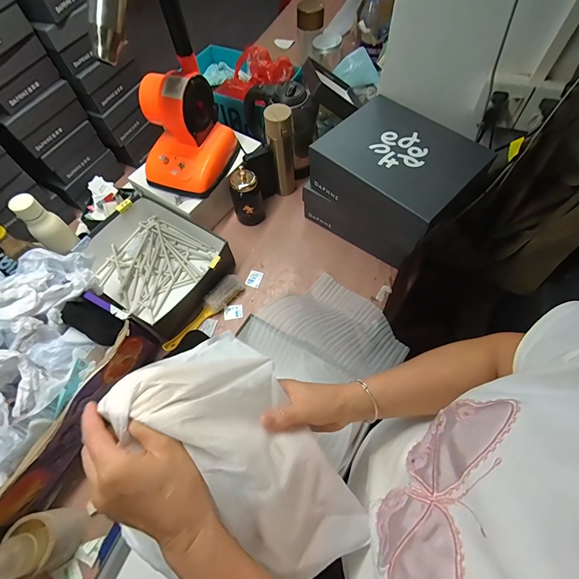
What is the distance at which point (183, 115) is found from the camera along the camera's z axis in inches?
27.09

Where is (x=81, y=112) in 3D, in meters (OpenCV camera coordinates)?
(-0.533, -0.453, 0.816)

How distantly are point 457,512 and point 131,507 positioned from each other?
252mm

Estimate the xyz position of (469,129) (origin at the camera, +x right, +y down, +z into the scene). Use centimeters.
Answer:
(42.2, -37.5, 74.8)

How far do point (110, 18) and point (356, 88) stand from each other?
748 millimetres

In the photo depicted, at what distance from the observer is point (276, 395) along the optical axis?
36.7 centimetres

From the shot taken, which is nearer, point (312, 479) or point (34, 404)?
point (312, 479)

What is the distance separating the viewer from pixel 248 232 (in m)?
0.86

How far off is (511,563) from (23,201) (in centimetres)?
88.3

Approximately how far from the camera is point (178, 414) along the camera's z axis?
0.29 meters

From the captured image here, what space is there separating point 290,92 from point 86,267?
2.038ft

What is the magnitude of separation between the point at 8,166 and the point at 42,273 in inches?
12.32

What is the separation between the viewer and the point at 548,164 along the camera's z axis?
2.231 ft

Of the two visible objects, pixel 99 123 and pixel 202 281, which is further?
pixel 99 123

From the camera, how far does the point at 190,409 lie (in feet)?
0.99

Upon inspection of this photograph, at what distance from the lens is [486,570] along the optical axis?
201 mm

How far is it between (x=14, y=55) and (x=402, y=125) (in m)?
0.82

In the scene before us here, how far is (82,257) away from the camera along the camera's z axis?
0.65m

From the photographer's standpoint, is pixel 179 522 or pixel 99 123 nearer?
pixel 179 522

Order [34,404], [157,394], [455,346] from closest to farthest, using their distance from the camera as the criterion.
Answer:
1. [157,394]
2. [455,346]
3. [34,404]

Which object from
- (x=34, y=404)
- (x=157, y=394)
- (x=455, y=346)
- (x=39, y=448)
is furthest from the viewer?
(x=34, y=404)

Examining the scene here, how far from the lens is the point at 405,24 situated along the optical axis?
65.5 cm

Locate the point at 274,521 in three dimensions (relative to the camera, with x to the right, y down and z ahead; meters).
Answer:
(-0.014, 0.216, 0.297)
